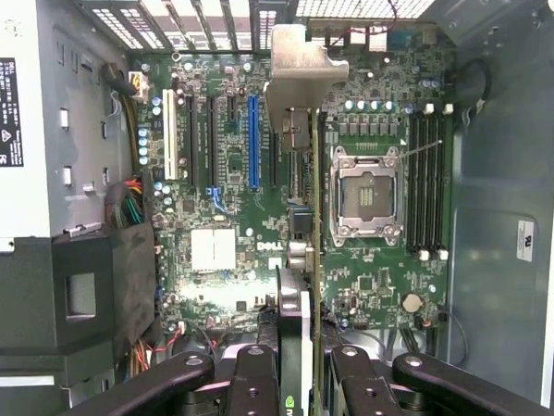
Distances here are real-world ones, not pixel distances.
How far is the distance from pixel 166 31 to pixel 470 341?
39.9 centimetres

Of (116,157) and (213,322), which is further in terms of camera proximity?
(213,322)

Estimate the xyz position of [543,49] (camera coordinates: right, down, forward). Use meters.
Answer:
(0.182, -0.108, 0.246)

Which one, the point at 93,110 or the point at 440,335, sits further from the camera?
the point at 440,335

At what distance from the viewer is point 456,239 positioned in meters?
0.38

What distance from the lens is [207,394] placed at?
0.09 meters

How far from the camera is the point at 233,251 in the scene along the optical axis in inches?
14.67

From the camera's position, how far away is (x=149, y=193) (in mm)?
357

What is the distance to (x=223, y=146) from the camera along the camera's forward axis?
368mm

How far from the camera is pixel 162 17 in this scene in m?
0.28

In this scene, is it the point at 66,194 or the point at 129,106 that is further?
the point at 129,106

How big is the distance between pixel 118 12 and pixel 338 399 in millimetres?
295

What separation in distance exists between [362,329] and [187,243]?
20.6 centimetres

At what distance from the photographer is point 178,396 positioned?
0.09 metres

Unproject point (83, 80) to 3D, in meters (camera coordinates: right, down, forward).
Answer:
(-0.145, -0.096, 0.272)

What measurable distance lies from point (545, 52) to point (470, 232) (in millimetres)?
166

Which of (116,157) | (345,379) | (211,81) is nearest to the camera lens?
(345,379)

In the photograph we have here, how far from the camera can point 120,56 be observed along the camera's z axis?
1.112 ft

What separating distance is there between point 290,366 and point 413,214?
11.58 inches

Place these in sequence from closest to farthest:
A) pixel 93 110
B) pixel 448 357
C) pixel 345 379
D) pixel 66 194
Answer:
pixel 345 379 → pixel 66 194 → pixel 93 110 → pixel 448 357

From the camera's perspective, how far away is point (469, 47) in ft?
1.07

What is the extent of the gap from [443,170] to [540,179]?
0.418 ft

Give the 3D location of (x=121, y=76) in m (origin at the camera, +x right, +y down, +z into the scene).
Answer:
(-0.138, -0.116, 0.322)
